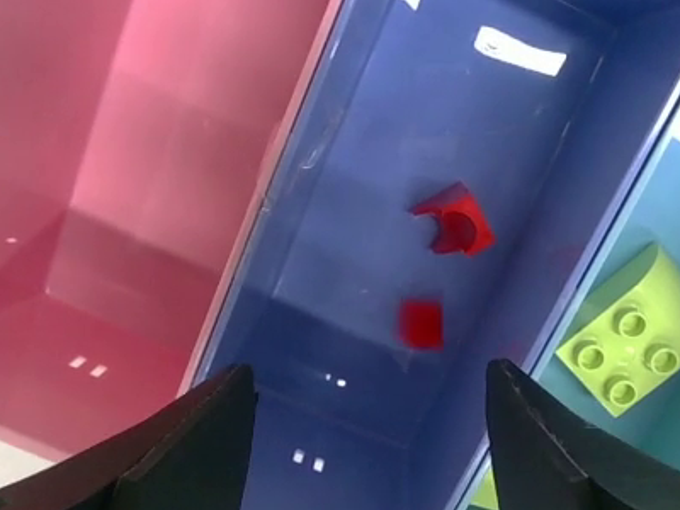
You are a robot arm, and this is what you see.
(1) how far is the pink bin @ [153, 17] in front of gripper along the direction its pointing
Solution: about 0.117 m
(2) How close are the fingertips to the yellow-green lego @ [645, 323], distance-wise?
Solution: about 0.099 m
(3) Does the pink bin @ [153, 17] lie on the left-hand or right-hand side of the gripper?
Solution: left
